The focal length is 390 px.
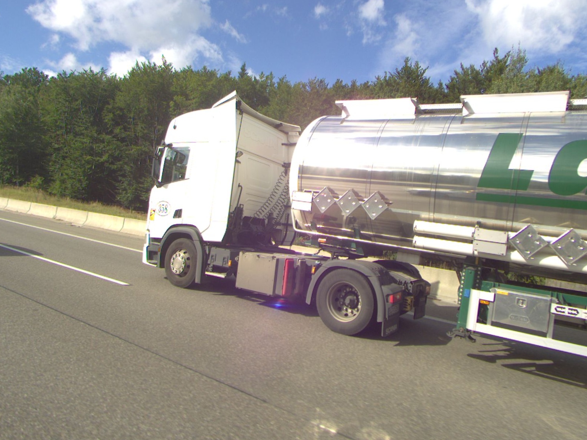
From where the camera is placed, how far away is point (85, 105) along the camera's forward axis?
61611 mm

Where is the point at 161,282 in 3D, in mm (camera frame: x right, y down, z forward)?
(-2809, 1277, 8270)

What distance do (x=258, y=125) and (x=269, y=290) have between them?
114 inches

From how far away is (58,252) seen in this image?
10715mm

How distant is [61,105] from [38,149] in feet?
32.4

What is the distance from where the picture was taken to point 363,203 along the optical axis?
5896mm

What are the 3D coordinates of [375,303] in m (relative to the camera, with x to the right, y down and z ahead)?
(1.24, 1.20, 5.76)

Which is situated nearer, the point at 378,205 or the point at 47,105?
the point at 378,205

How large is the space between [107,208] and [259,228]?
57.8 metres

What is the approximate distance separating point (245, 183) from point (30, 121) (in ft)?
257

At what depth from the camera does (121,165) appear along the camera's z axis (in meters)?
56.5

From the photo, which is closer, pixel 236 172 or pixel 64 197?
pixel 236 172

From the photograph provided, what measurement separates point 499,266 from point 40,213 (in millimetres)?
27740

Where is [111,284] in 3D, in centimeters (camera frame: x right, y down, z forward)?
(-346, 118, 746)

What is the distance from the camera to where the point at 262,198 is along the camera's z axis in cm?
689

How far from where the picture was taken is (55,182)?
6902cm

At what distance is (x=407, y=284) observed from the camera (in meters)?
5.43

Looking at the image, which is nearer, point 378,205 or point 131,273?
point 378,205

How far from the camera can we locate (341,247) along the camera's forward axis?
710cm

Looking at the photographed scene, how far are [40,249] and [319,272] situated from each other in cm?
869

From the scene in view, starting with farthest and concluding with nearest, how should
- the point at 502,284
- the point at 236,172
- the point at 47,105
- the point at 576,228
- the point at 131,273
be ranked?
the point at 47,105 > the point at 131,273 > the point at 236,172 > the point at 502,284 > the point at 576,228

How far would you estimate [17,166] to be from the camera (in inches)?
2667

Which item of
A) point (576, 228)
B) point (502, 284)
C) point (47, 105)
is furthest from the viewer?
point (47, 105)
